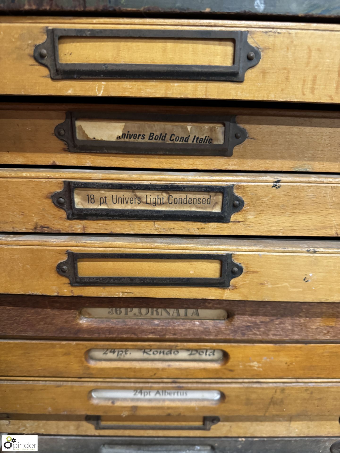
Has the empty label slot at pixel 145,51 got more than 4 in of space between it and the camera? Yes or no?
Yes
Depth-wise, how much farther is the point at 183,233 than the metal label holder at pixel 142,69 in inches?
1.5 in
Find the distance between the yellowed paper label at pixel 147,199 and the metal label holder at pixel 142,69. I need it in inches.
2.7 in
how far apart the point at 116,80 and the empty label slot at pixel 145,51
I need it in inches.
0.8 in
